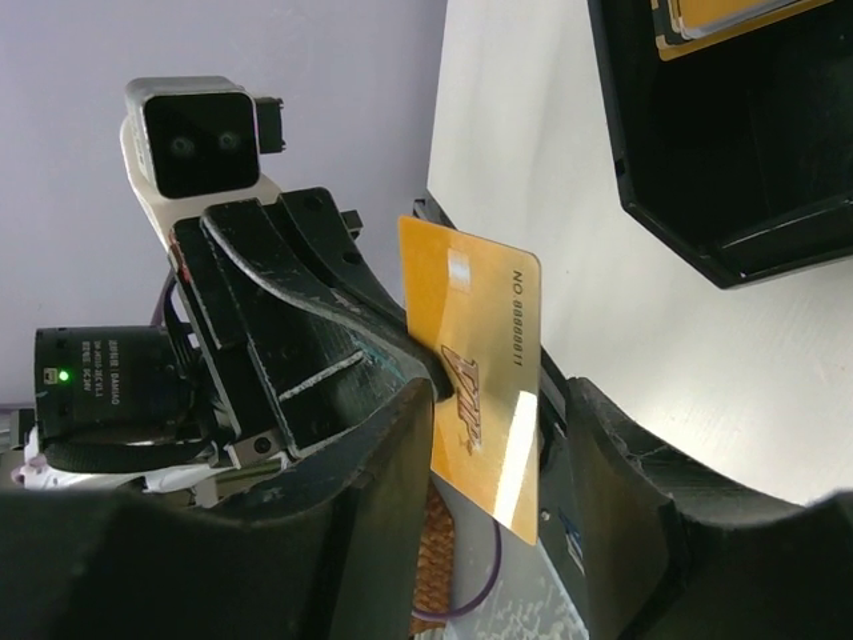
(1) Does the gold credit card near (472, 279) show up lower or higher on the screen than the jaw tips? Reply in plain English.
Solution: In the shot, the gold credit card near (472, 279) appears higher than the jaw tips.
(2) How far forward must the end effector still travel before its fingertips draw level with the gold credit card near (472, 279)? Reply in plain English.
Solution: Along the gripper's pointing direction, the gold credit card near (472, 279) lies ahead of the fingertips by 0.018 metres.
